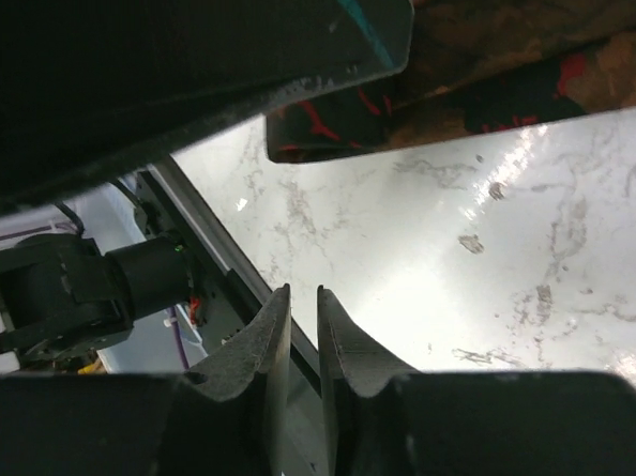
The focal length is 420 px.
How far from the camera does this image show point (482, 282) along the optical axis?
17.9 cm

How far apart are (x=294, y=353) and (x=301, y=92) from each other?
0.254 meters

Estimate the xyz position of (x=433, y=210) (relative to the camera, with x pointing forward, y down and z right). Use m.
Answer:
(0.187, -0.012, 0.051)

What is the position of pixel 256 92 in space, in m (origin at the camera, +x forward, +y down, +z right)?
(0.067, -0.023, -0.010)

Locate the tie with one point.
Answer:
(482, 67)

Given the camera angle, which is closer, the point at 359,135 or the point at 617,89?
the point at 617,89

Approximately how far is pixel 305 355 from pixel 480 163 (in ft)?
0.608

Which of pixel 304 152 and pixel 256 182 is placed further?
pixel 256 182

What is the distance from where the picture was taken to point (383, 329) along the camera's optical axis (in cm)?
23.0

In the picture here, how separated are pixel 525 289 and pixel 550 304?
0.010 metres

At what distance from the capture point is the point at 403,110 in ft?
0.583

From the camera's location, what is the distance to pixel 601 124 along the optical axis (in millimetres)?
134

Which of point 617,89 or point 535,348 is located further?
point 535,348

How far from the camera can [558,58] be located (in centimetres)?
12.6

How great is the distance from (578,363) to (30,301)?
30.7cm

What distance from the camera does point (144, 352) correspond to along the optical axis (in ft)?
1.822

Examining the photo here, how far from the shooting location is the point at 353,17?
7.1 cm

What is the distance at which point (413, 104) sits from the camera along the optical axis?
17.3 cm
